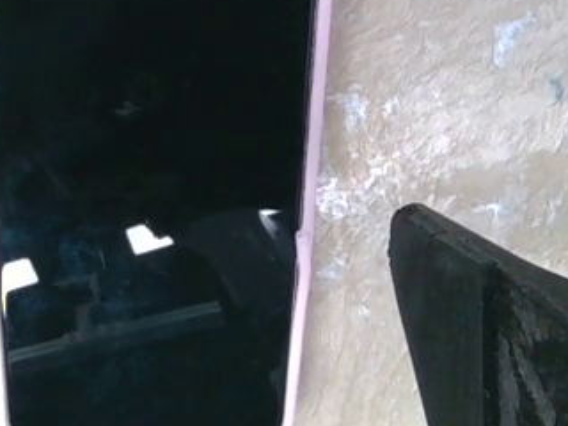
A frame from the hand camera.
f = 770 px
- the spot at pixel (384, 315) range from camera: 8.2 inches.
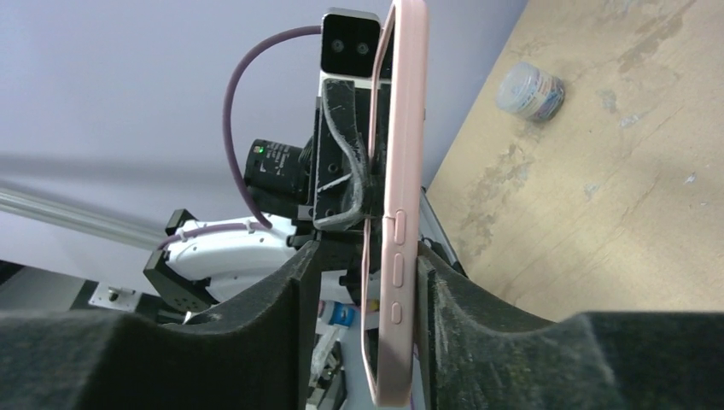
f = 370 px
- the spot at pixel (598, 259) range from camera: 12.5 inches.
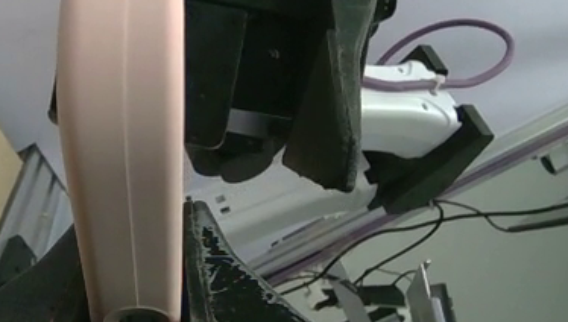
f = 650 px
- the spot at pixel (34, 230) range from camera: 26.8 inches.
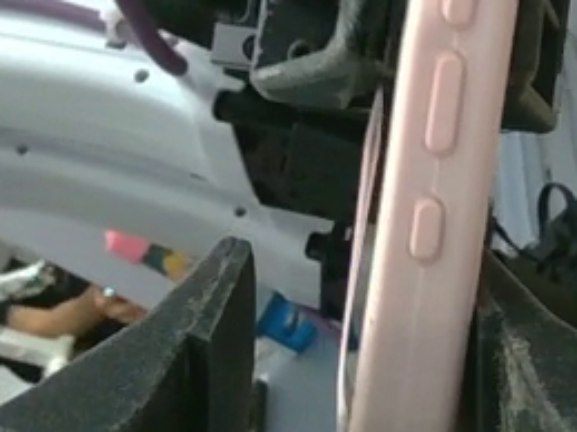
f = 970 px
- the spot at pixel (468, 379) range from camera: 4.4 inches.
